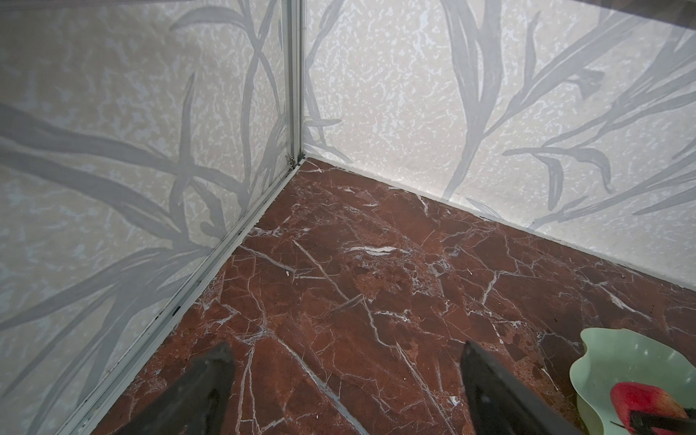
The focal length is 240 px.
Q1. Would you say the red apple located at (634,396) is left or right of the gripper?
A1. Right.

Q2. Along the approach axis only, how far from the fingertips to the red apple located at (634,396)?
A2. Around 10.3 centimetres.

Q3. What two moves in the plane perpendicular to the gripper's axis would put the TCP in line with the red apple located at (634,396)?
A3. Right: 34.3 centimetres and down: 22.0 centimetres.

